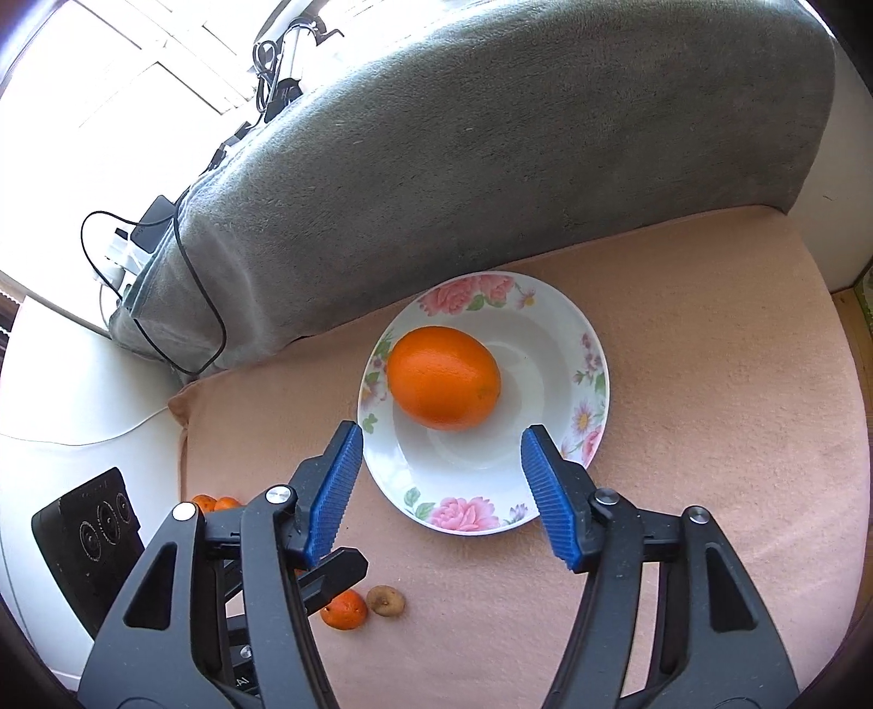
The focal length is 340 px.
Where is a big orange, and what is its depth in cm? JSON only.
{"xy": [443, 377], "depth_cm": 19.1}
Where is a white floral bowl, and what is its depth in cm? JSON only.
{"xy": [456, 483], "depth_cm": 21.3}
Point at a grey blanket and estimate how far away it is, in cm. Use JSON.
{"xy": [532, 126], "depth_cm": 13.8}
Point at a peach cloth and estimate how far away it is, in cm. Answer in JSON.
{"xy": [695, 286], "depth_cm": 18.2}
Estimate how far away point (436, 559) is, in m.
0.21
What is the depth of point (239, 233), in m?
0.18
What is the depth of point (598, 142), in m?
0.14
